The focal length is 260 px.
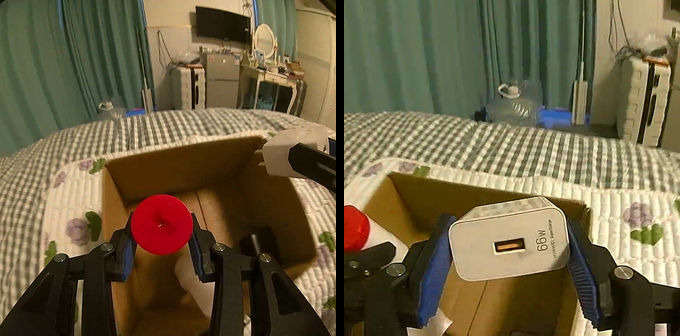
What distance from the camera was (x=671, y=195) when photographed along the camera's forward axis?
13.20 inches

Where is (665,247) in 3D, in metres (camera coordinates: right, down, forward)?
(0.190, 0.101, 0.272)

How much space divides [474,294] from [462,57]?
70.00 inches

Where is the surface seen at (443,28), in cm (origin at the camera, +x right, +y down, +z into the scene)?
(-43.5, -87.8, 144.2)

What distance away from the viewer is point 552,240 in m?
0.10

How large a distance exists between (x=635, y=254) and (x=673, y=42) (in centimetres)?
155.5

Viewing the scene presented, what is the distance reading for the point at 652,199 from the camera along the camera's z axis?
13.31 inches

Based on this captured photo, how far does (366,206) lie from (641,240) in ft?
1.06

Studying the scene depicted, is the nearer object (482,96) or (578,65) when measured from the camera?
(578,65)

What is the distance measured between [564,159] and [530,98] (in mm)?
1226

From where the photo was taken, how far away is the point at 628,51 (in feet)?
5.18

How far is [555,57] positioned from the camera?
74.98 inches

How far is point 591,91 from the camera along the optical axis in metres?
1.95

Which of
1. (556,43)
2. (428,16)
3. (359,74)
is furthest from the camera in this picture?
(556,43)

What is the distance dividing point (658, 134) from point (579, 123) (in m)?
0.73

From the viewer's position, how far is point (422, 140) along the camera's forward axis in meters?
0.49

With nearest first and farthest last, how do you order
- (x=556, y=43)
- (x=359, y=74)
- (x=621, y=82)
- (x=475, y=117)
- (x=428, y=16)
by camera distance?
(x=359, y=74)
(x=428, y=16)
(x=621, y=82)
(x=556, y=43)
(x=475, y=117)

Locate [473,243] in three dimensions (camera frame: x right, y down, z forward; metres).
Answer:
(-0.016, 0.031, 0.103)

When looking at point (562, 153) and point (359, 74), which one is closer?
point (562, 153)

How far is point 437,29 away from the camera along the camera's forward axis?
4.559ft

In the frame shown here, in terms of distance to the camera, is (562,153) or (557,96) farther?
(557,96)

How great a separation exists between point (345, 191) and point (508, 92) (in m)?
1.27

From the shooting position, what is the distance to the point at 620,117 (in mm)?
1686
